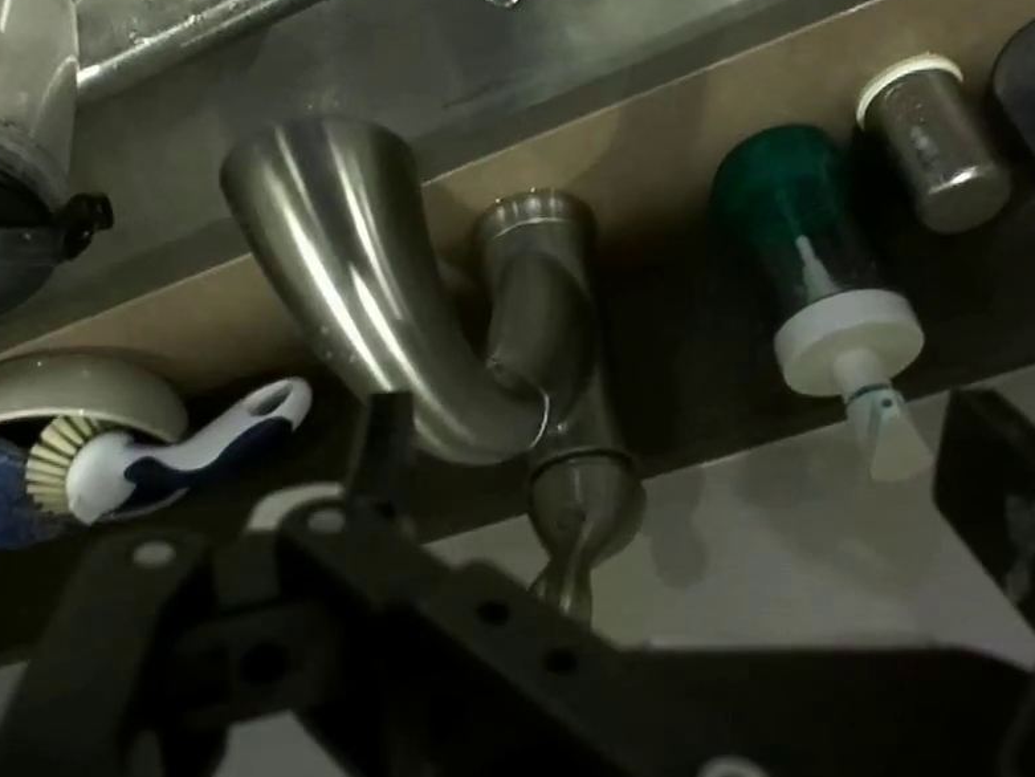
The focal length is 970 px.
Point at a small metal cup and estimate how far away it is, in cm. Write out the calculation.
Position in the image: (932, 145)
Endpoints: (893, 65), (971, 228)
Size in the image = sqrt((971 - 893)^2 + (228 - 65)^2) = 181 px
True size ≈ 8.1 cm
Distance = focal length * true size / size in the image = 970 * 8.1 / 181 = 43.4 cm
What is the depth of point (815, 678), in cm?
9.2
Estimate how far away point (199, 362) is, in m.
0.549
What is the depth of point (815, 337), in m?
0.395
